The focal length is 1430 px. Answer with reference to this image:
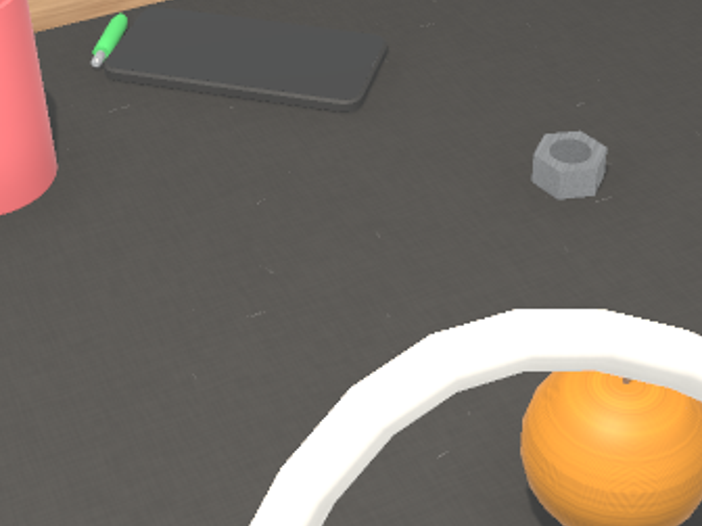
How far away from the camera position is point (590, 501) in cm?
50.4

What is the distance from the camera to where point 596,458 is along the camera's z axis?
499mm

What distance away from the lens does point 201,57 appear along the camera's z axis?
2.588ft

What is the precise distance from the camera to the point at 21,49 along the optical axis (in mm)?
660

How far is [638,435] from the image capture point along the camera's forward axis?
498 millimetres
